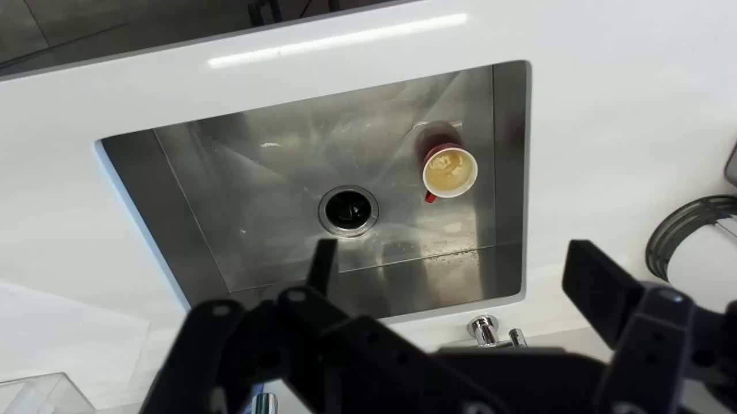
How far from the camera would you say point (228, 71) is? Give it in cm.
49.7 cm

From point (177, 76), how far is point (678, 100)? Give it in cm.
63.6 cm

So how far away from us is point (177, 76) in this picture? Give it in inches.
19.5 in

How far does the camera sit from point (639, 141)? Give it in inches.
23.0 in

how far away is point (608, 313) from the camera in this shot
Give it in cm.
13.2 cm

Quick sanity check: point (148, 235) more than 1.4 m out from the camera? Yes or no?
No

